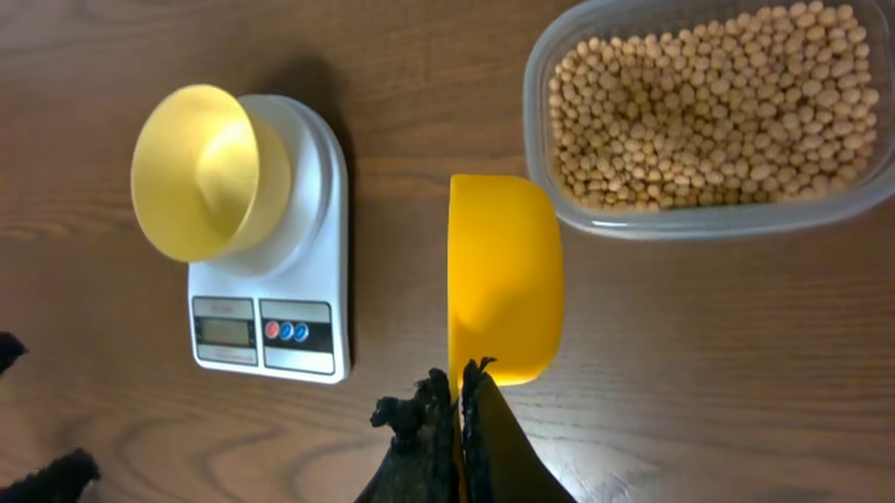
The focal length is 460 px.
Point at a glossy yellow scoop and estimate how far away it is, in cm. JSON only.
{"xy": [505, 249], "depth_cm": 11.1}
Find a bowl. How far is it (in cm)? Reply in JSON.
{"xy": [210, 168], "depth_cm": 34.9}
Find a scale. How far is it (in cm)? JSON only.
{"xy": [269, 292], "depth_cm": 35.1}
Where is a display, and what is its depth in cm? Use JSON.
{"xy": [221, 330], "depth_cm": 37.3}
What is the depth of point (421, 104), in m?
0.333
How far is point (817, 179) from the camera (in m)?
0.201
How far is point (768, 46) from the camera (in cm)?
21.5
